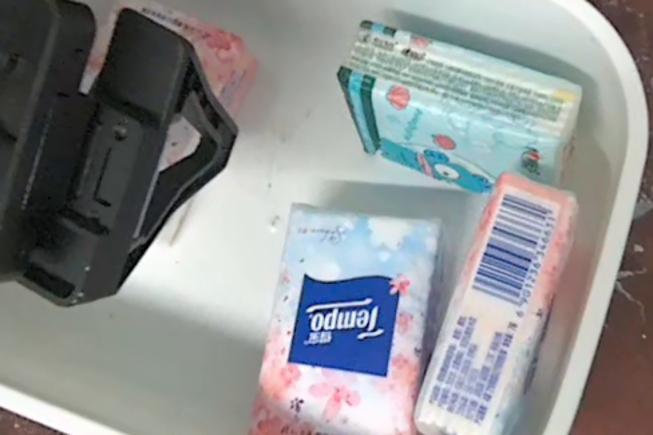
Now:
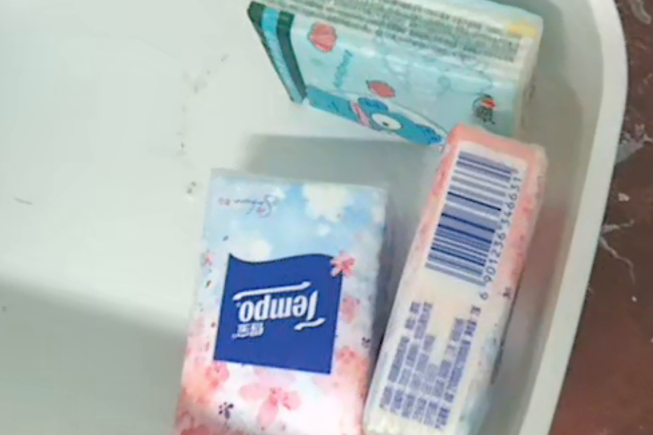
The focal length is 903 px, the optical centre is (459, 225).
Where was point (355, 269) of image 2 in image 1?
[410, 290]
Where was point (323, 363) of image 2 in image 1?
[380, 367]
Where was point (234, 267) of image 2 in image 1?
[308, 284]
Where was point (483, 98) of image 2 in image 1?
[529, 151]
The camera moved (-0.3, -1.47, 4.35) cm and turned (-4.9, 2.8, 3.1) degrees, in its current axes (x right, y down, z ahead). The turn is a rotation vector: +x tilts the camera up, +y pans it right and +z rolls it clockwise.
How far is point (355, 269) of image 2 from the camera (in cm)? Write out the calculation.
In image 1: (410, 290)
Lens distortion: small
Without the rotation = (410, 290) rotated by (4.9, -2.8, -3.1) degrees = (367, 217)
Shift in y = 217 - 269 = -52 px
Pixels from centre = 217 - 225 = -8 px
Depth = (focal length × move down - pixels from centre × move ahead) / shift = (903 × (-1.47) - (-8) × 4.35) / (-52) = (-1327.41 - (-34.8)) / (-52) = -1292.61 / (-52) = 24.9 cm
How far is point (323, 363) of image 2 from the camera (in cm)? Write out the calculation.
In image 1: (380, 367)
Lens distortion: small, but non-square pixels can throw off triangulation
Depth by eye ≈ 24.0 cm
